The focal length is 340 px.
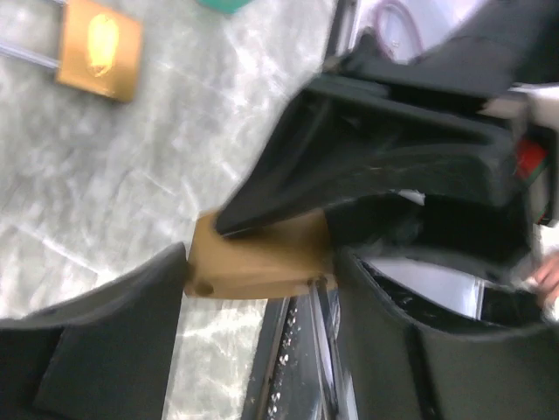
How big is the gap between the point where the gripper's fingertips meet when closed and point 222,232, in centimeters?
2.2

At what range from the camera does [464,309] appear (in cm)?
67.3

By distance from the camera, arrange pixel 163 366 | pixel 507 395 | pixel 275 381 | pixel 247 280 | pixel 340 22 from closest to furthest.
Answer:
pixel 507 395, pixel 163 366, pixel 247 280, pixel 275 381, pixel 340 22

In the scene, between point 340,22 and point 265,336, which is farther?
point 340,22

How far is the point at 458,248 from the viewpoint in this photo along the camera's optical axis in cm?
14.0

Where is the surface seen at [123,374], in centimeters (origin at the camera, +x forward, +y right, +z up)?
(8.2, -3.8, -3.9)

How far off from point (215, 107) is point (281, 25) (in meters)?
0.120

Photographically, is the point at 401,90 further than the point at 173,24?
No

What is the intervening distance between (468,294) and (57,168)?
72.9 centimetres

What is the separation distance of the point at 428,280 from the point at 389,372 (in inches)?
21.03

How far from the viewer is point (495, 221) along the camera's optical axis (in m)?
0.129

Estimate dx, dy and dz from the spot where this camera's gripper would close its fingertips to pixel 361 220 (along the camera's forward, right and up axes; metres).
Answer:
(0.016, 0.046, 0.013)

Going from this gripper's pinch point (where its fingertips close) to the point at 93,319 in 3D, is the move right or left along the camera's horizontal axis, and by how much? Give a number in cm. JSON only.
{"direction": "left", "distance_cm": 3.2}

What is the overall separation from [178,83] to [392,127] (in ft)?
0.675

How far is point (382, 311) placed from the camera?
0.081m

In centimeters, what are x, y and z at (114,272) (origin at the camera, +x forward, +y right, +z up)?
(24.1, -11.6, -4.3)

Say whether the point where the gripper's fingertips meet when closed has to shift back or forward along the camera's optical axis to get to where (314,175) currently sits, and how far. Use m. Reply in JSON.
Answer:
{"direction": "back", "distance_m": 0.019}

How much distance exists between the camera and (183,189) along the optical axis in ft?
0.898

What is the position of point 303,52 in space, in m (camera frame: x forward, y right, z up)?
(0.357, 0.026, 0.168)

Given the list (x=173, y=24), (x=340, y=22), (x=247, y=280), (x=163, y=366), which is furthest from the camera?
(x=340, y=22)

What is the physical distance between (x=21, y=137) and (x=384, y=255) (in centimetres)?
21.8

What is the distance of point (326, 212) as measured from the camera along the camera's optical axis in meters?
0.170

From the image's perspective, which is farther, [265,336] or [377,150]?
[265,336]

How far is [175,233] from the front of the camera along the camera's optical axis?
10.65 inches

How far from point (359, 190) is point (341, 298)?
4.3 cm

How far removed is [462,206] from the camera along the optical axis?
5.56 inches

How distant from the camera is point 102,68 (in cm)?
21.8
